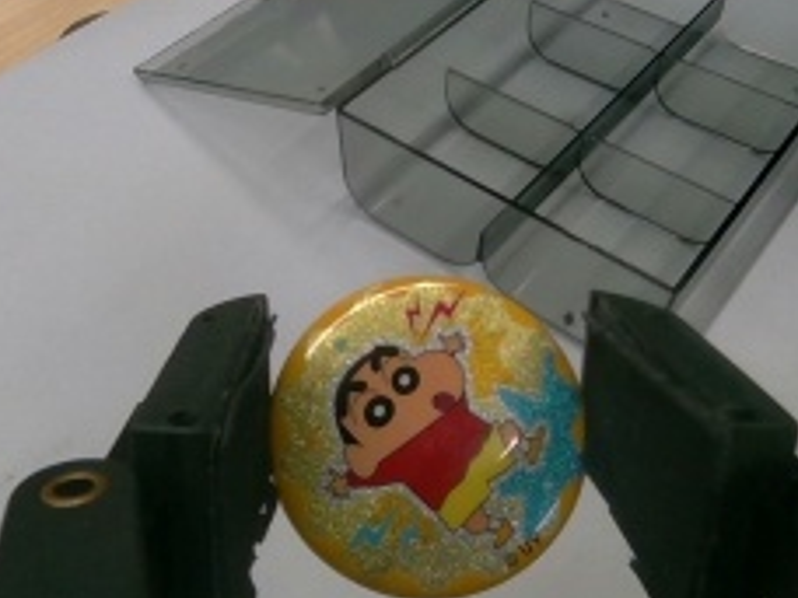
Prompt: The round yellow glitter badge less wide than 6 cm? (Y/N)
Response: Y

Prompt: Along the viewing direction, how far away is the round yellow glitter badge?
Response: 8.9 cm

